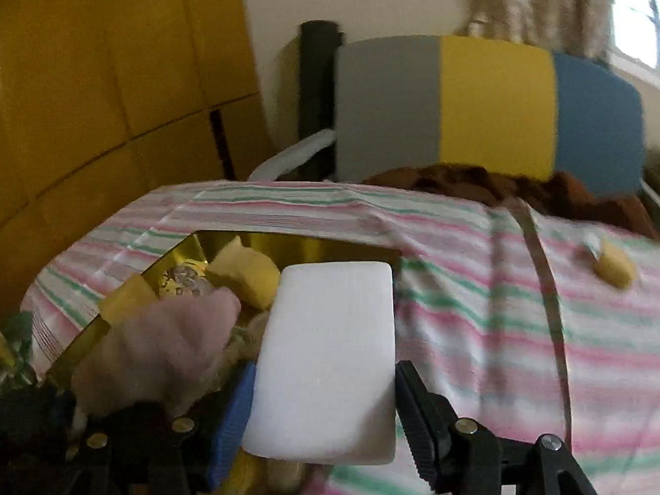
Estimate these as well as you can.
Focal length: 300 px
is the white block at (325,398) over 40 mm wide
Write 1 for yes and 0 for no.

1

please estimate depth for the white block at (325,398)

I'd estimate 104 mm.

